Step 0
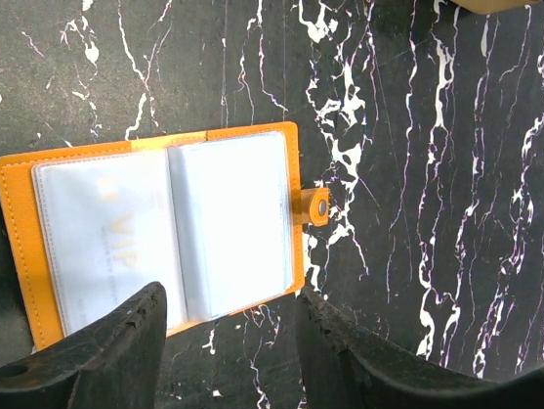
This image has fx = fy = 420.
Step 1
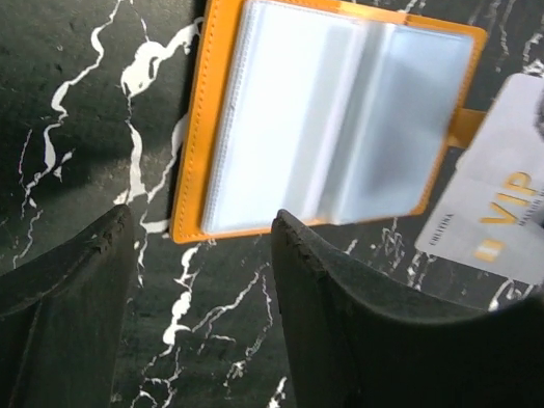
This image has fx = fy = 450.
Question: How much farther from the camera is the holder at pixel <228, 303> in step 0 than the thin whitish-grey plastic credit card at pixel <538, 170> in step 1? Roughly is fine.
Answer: 7 centimeters.

